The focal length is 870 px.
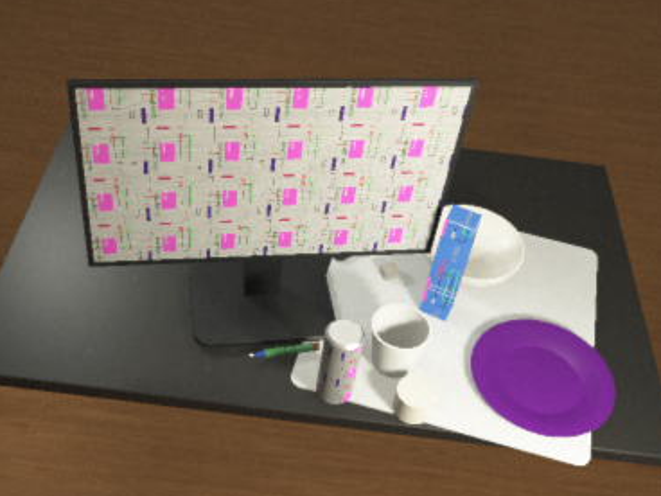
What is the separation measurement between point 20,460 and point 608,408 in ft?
4.667

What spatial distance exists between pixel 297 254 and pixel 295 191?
0.127 m

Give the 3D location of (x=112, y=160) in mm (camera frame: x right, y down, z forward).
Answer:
(-280, -112, 1105)

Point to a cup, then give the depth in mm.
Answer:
[399,333], 1308 mm

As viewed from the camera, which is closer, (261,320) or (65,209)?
(261,320)

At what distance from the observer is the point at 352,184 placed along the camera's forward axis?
1.205m

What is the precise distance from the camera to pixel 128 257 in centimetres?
123.4

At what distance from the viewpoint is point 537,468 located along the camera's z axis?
2.223 meters

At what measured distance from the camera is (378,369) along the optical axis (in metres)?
1.285

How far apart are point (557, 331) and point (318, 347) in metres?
0.383

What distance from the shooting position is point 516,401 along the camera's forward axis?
1276 mm

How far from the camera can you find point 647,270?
279.1cm

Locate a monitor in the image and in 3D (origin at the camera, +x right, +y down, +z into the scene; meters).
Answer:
(263, 186), at (-0.092, -0.084, 1.179)

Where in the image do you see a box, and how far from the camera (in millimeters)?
(449, 261), 1290 millimeters

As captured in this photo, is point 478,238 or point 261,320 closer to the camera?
point 261,320

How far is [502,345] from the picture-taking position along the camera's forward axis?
1.342 metres

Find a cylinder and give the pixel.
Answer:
[414,399]

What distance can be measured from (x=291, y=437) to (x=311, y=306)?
93.6cm

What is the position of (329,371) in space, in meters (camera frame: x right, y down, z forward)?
(-0.001, 0.169, 1.186)

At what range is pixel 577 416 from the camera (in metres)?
1.264
